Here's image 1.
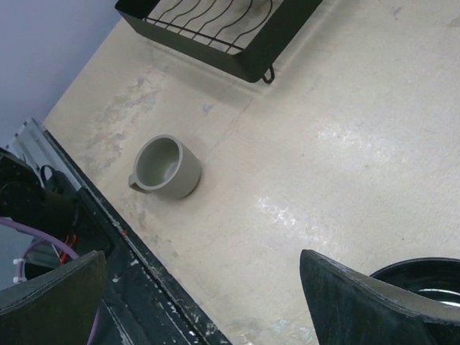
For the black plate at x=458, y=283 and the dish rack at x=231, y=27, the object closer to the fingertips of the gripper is the black plate.
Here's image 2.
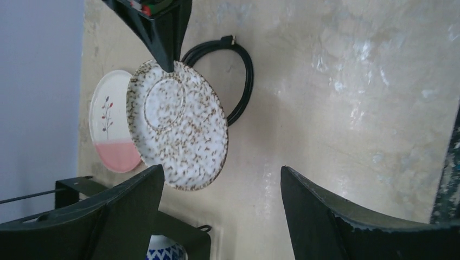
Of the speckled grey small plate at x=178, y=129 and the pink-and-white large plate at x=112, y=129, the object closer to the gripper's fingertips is the speckled grey small plate.
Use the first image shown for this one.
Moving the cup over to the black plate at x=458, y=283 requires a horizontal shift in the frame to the right.
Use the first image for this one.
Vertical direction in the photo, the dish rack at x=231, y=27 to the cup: down.
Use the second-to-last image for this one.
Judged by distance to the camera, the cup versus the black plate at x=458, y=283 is farther.
